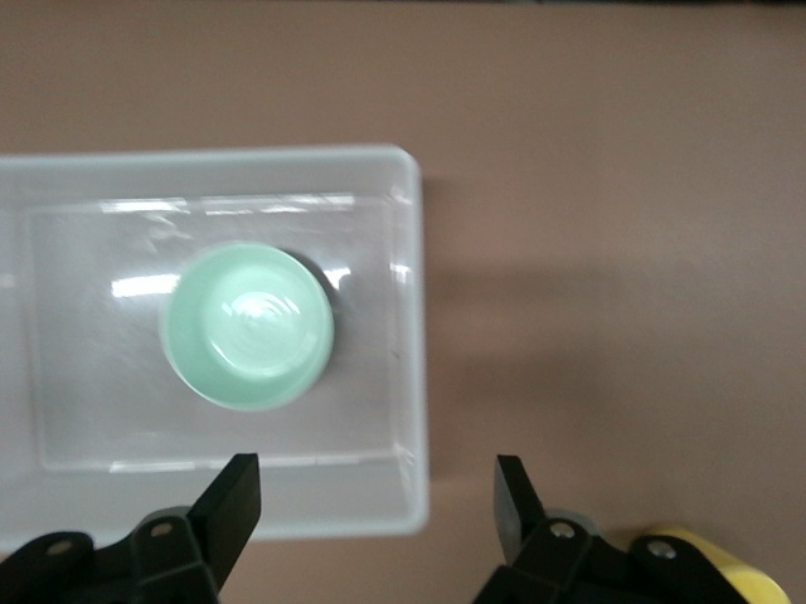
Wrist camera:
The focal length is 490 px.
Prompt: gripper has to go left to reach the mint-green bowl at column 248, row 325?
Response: yes

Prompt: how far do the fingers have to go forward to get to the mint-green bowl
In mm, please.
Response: about 230 millimetres

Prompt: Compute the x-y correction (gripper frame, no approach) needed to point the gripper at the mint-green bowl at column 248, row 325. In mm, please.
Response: left: 117 millimetres; up: 28 millimetres

